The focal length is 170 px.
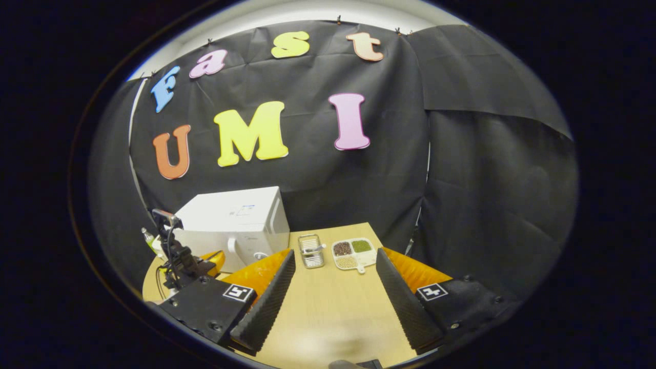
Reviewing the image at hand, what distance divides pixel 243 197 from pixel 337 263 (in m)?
0.45

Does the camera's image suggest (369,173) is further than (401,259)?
Yes

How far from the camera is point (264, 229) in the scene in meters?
0.39

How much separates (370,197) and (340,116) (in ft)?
1.58

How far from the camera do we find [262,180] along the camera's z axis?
729 millimetres

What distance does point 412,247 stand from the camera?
3.312 ft

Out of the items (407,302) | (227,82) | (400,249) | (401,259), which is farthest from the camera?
(400,249)

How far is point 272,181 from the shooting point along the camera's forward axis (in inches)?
29.09

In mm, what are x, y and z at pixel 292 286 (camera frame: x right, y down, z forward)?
(-121, 353, 425)

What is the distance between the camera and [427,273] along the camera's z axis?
0.08 metres

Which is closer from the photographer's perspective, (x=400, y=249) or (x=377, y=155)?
(x=377, y=155)

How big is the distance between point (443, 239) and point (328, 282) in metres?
0.71

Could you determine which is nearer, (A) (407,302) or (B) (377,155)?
(A) (407,302)

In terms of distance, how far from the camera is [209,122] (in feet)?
1.81

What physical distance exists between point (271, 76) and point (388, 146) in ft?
2.31

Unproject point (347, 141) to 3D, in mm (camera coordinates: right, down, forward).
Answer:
(81, -245, 716)

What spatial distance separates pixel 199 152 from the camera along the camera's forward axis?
1.902 ft

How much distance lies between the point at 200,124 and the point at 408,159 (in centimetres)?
106.9

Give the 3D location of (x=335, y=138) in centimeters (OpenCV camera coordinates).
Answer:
(2.6, -25.9, 70.9)

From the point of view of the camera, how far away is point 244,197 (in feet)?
1.84

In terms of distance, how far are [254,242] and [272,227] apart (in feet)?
0.27

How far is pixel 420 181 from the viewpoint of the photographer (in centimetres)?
83.0

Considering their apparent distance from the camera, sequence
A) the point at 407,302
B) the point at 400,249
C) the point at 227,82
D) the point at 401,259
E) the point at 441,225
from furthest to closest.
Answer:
the point at 400,249 → the point at 441,225 → the point at 227,82 → the point at 401,259 → the point at 407,302
